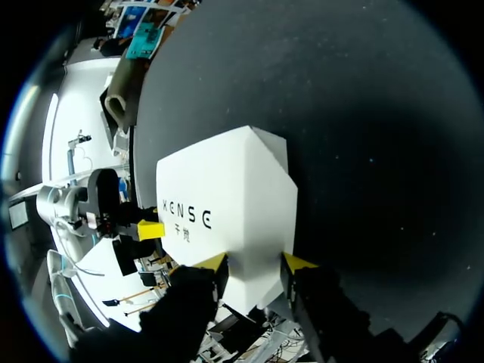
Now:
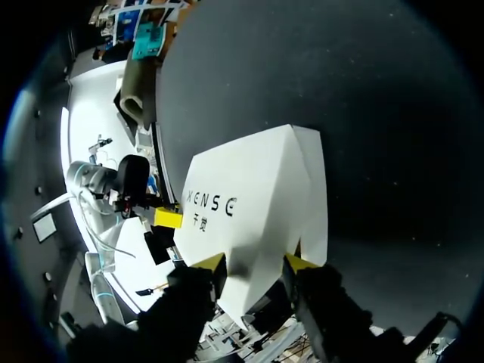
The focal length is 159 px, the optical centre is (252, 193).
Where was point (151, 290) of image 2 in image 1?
[118, 301]
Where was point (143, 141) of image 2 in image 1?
[120, 144]
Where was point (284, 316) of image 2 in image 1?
[255, 335]
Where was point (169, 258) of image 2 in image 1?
[135, 270]
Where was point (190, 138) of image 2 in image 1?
[160, 137]
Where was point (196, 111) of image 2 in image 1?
[168, 108]
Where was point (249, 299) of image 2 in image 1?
moved
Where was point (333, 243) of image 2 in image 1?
[299, 244]
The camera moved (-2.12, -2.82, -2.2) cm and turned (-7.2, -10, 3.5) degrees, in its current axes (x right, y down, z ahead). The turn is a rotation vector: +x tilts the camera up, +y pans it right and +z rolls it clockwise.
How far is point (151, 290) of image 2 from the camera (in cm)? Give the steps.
In image 1: (118, 301)
Lens distortion: too large to triangulate
Depth by eye ≈ 190.9 cm
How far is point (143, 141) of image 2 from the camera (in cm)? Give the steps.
In image 1: (120, 144)
Lens distortion: too large to triangulate
Depth by eye ≈ 120.1 cm
